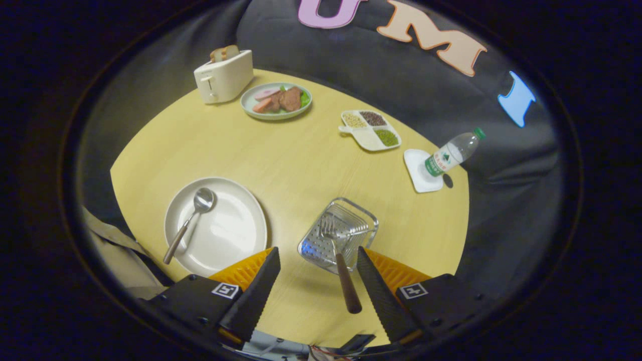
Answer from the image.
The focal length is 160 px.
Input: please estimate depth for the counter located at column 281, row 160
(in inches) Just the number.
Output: 13.0
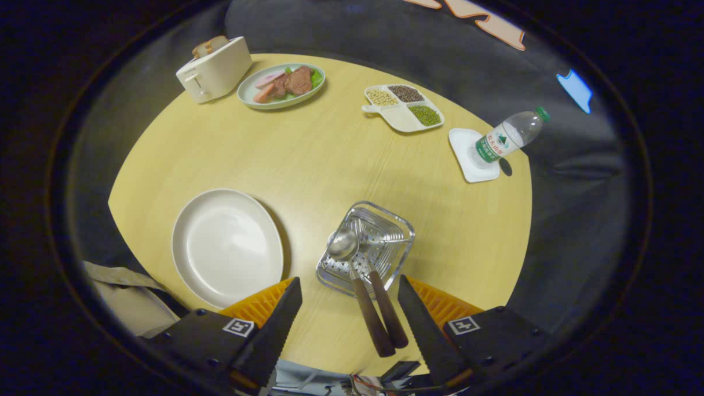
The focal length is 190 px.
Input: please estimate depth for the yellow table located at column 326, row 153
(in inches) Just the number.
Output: 12.3
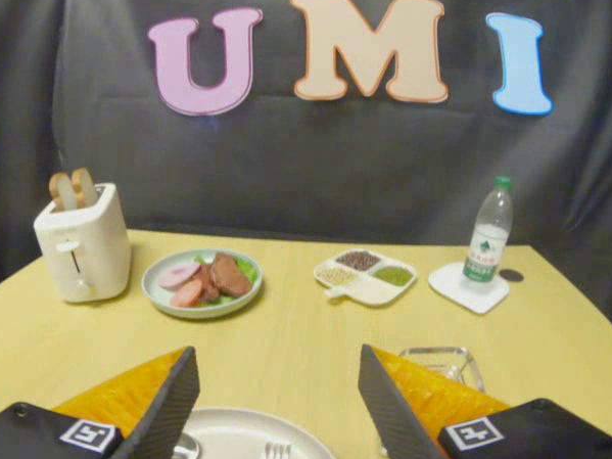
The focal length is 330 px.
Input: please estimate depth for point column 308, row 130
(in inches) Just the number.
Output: 26.6
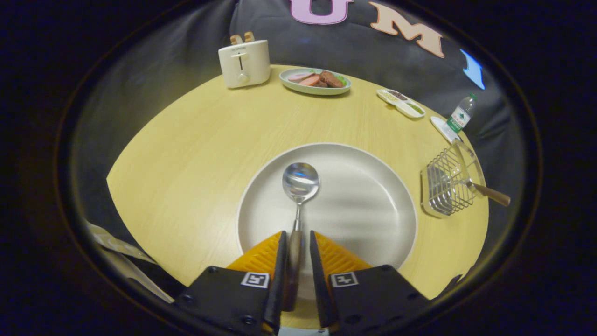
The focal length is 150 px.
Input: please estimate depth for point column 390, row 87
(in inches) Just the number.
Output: 18.1
